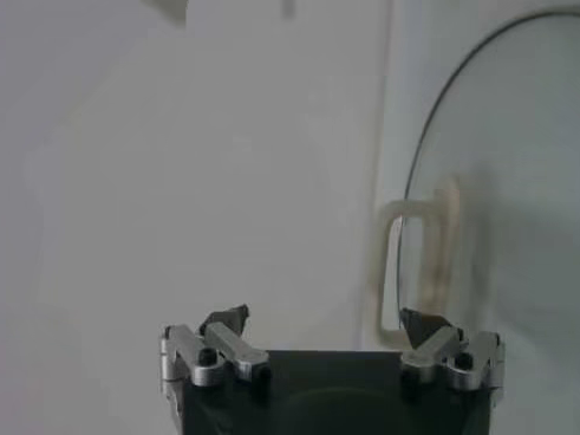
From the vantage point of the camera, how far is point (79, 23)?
437 mm

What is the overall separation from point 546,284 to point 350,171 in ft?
1.07

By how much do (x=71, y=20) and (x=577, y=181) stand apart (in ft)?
1.63

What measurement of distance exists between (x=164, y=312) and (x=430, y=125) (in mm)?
407

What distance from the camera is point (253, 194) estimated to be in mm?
489

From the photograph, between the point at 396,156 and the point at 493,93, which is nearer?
the point at 493,93

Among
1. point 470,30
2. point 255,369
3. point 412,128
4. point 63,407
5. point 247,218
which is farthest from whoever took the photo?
point 63,407

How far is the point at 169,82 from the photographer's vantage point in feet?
1.50

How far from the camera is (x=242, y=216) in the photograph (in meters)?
0.50

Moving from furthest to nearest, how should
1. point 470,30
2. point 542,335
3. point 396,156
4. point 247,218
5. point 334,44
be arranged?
1. point 247,218
2. point 334,44
3. point 396,156
4. point 470,30
5. point 542,335

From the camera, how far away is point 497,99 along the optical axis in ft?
0.71

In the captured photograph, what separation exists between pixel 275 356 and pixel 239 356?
2.1 centimetres

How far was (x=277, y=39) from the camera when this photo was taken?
44.8cm

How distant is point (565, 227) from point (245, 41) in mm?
390

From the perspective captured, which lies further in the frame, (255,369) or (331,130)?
(331,130)

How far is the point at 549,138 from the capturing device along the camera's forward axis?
176 mm

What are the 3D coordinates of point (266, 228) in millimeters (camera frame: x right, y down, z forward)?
(-29, 14, 500)

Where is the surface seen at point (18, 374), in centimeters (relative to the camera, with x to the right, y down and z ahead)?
(-36.9, 21.3, 54.3)

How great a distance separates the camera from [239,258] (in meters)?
0.51

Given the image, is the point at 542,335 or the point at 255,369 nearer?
the point at 255,369

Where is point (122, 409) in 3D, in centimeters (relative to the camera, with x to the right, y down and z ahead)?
(-23.8, 27.2, 56.0)

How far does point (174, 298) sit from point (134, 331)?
0.243ft

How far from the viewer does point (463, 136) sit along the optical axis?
0.26 metres
